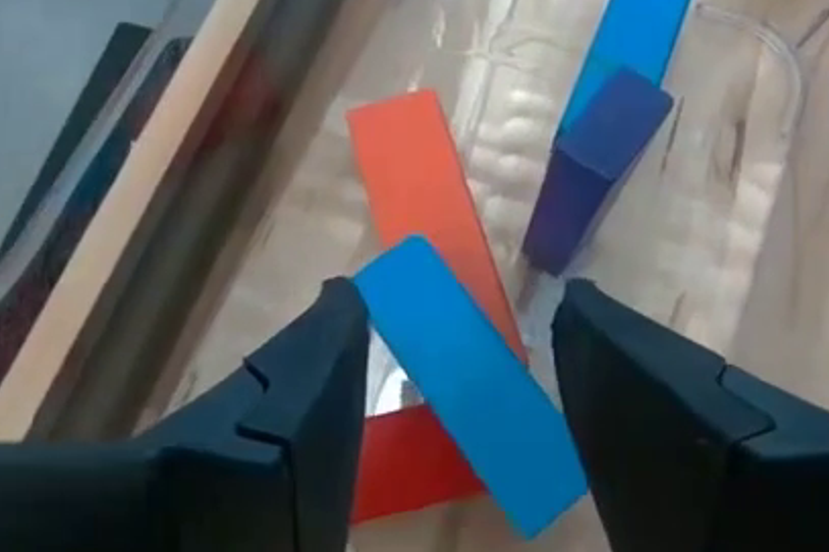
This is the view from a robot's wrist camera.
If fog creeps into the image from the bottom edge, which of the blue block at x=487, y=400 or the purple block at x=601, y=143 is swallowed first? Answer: the blue block
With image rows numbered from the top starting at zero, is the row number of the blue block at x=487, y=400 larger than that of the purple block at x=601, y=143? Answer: yes
